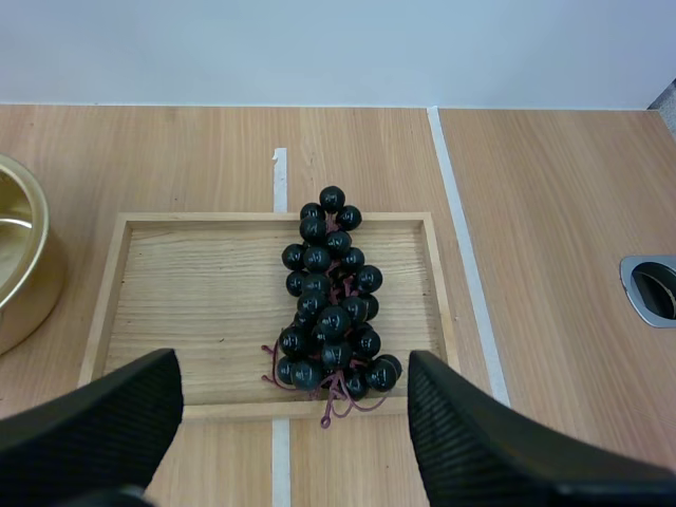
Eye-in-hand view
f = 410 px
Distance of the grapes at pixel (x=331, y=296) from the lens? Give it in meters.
0.301 m
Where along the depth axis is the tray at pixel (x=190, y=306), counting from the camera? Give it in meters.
0.319 m
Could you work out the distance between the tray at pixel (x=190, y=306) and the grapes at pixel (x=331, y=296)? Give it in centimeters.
11.1 cm
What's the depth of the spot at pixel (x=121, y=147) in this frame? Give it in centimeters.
39.7 cm
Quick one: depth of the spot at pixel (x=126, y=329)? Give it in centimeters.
30.7 cm
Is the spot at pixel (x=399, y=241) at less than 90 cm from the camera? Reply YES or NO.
YES
